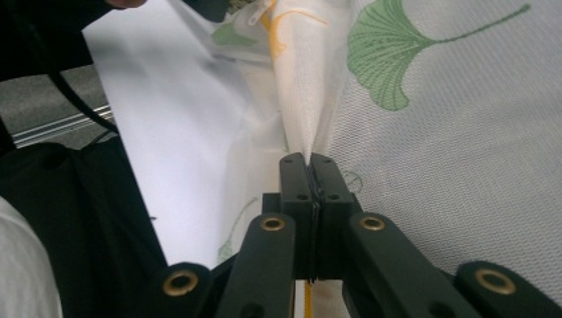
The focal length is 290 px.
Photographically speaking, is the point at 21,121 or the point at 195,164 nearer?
the point at 195,164

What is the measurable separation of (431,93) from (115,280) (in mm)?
275

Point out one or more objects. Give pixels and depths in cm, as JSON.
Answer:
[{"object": "cloth", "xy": [301, 111], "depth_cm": 14.3}]

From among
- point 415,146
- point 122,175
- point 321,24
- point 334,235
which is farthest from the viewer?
point 122,175

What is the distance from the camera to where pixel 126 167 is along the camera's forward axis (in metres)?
0.316

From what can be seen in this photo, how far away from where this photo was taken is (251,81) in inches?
10.82

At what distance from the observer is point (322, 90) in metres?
0.151

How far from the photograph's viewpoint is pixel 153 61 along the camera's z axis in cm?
29.8

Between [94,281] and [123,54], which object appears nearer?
[94,281]

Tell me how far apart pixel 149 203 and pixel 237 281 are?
0.164 metres

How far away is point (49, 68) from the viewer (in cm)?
27.7

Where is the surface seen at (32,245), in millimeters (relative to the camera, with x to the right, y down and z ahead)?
(-193, 68, 223)

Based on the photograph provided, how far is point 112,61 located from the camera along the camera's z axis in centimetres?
29.6

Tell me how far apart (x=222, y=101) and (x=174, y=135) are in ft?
0.180

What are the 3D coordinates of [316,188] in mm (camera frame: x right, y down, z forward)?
(12, 10, 93)

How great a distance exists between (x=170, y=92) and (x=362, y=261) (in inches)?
10.00

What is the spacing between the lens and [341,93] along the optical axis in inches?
6.24

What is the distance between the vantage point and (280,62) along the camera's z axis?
161 mm
